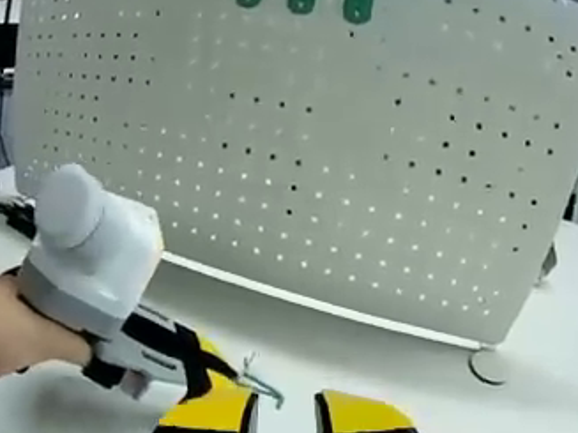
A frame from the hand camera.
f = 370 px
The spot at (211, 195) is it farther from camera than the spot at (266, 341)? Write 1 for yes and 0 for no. 1
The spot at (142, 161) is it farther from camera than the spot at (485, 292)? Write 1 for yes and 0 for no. 1
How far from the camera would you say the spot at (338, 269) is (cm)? ~38.2 cm.
